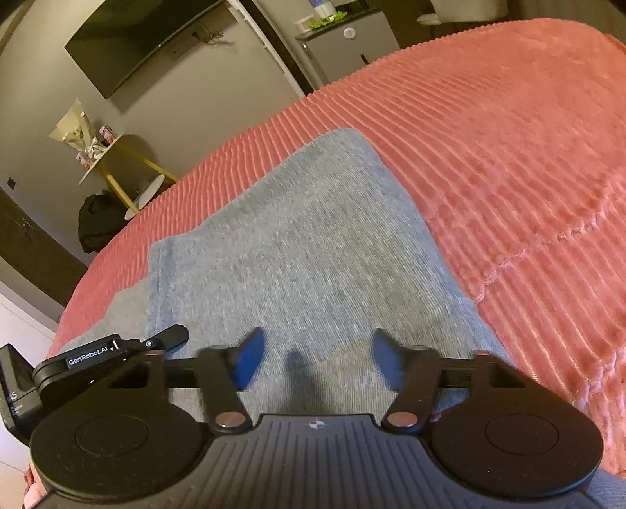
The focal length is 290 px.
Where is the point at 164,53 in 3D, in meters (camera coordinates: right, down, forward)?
(-0.935, -1.300, 1.273)

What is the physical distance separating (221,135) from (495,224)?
194.3cm

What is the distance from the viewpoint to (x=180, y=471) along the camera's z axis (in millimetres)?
40

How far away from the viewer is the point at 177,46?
1262 mm

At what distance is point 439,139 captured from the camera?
24.0cm

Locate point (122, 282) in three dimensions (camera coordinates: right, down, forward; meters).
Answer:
(-0.334, 0.031, 0.427)

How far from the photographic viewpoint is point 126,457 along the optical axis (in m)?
0.039

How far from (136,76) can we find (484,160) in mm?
2040

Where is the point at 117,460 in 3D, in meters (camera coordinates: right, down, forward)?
(-0.039, 0.038, 0.037)

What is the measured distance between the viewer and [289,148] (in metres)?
0.379

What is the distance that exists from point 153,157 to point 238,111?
69.5 cm

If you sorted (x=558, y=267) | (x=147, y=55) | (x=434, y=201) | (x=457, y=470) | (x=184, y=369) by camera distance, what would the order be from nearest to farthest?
(x=457, y=470) → (x=184, y=369) → (x=558, y=267) → (x=434, y=201) → (x=147, y=55)

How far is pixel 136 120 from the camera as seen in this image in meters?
1.525

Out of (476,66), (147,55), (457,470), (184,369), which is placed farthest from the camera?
(147,55)

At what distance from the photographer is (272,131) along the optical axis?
17.45 inches

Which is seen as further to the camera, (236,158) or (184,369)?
(236,158)

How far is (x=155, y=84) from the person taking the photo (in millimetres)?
1402

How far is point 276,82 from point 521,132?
1.764 metres

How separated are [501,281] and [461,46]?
1.537 feet

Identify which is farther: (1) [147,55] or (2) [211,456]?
(1) [147,55]

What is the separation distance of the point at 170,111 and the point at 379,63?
5.443ft

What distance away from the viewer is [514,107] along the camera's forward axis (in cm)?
22.0

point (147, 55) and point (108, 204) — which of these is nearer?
point (147, 55)
